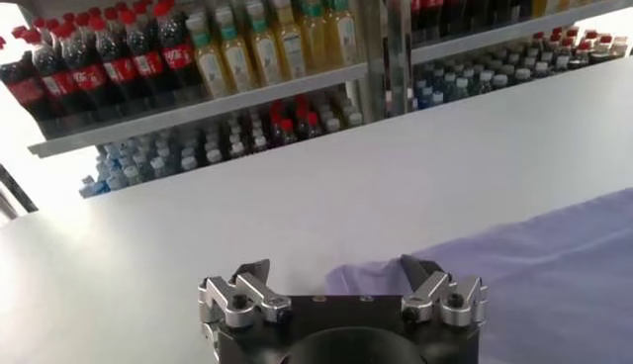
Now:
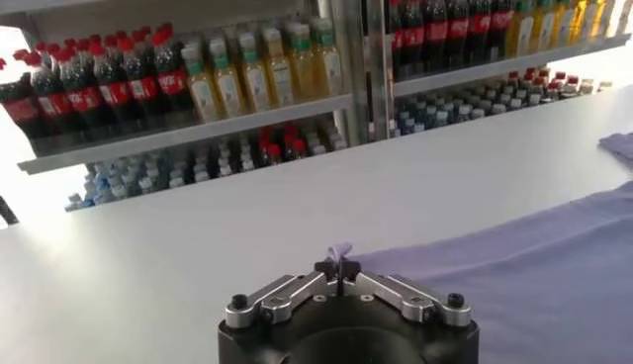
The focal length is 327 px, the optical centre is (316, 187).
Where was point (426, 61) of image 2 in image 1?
[446, 24]
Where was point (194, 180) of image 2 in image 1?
[206, 159]
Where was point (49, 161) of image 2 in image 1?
[59, 144]
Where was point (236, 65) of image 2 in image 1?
[245, 36]
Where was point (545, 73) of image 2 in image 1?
[573, 33]
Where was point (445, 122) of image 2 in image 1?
[465, 90]
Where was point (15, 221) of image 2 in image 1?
[32, 207]
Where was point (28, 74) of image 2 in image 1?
[29, 53]
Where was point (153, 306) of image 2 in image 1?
[181, 301]
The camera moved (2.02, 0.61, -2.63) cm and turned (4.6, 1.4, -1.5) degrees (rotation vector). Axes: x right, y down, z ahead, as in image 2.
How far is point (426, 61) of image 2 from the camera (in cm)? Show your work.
In image 1: (446, 24)
Lens distortion: small
With the camera's turn undone = (446, 24) rotated by (-4.6, -1.4, 1.5) degrees = (436, 60)
Parallax in x = 436 - 426 = 10 px
Pixels from centre = 436 - 316 = 120 px
Depth = (focal length * move right - pixels from centre * move ahead) / parallax = (327 * 2.02 - 120 * (-2.63)) / 10 = (660.54 - (-315.6)) / 10 = 976.14 / 10 = 97.6 cm
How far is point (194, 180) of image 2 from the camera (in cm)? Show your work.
In image 1: (206, 159)
Lens distortion: small
With the camera's turn undone = (206, 159) rotated by (-4.6, -1.4, 1.5) degrees = (198, 182)
Parallax in x = 198 - 194 = 4 px, too small to triangulate
Depth ≈ 99.3 cm
